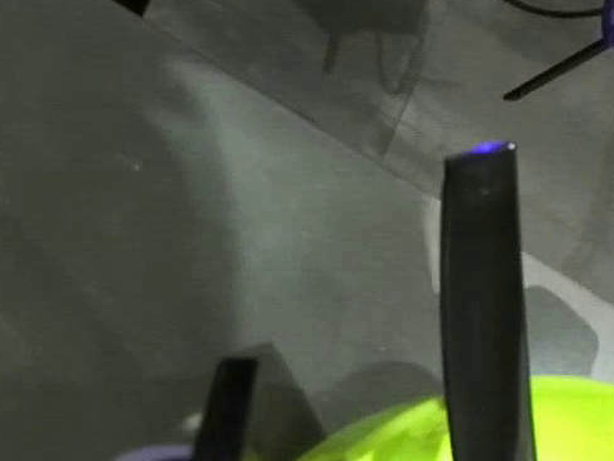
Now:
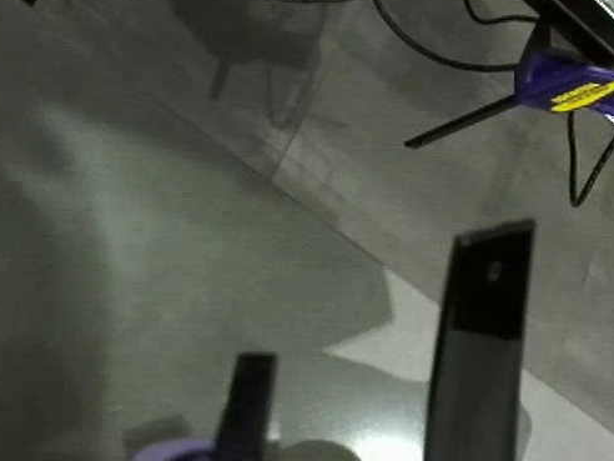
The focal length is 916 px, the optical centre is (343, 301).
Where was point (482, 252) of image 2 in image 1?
[472, 171]
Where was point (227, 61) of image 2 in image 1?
[337, 34]
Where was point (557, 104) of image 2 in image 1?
out of view
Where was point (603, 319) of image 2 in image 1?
out of view
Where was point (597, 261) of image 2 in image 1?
out of view
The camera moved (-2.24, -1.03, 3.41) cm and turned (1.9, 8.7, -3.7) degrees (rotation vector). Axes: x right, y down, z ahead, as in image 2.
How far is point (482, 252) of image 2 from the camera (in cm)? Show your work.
Match in image 1: (472, 171)
Lens distortion: small
Corrected for the turn = (472, 171) rotated by (-1.9, -8.7, 3.7) degrees = (339, 207)
Disparity in x = 339 − 482 = -143 px
Pixels from centre = 339 − 343 = -4 px
Depth = (focal length × move right − pixels from centre × move ahead) ÷ disparity = (916 × (-2.24) − (-4) × 3.41) ÷ (-143) = (-2051.84 − (-13.64)) ÷ (-143) = -2038.2 ÷ (-143) = 14.3 cm
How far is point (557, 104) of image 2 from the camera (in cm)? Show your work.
Match in image 1: out of view, so can't triangulate
Estimated depth ≈ 58.2 cm
